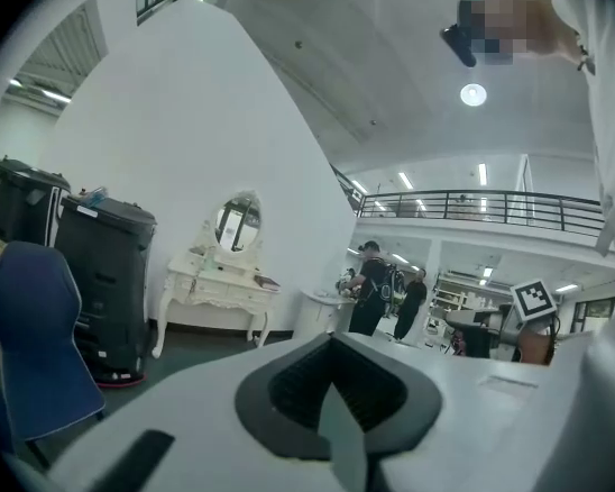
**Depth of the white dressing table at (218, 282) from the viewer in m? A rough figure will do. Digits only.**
1.3

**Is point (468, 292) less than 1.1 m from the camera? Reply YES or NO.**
NO

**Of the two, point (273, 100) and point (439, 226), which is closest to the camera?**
point (273, 100)

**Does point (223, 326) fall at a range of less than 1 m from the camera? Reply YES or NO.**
NO

